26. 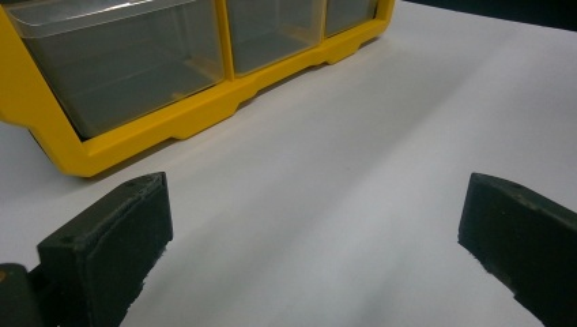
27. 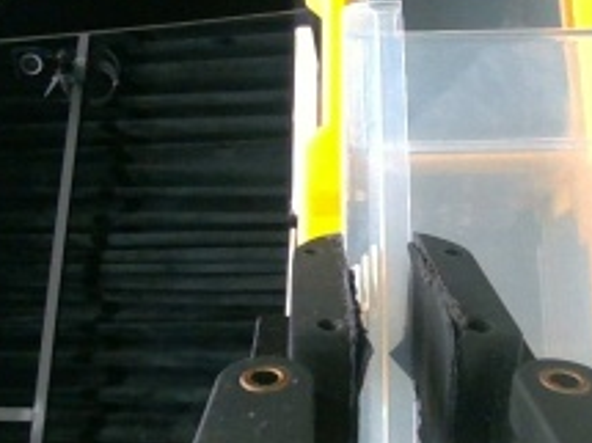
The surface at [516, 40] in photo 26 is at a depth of 15.6 in.
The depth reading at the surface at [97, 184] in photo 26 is 7.7 in.
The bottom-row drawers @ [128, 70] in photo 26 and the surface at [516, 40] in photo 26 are 18.6 in apart.
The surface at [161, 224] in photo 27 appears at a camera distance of 84.3 in.
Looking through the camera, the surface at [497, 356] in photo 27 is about 3.2 in away.
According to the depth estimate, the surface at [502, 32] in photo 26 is 16.5 in from the camera.
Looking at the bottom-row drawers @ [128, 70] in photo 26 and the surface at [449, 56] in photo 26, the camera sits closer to the bottom-row drawers @ [128, 70] in photo 26.
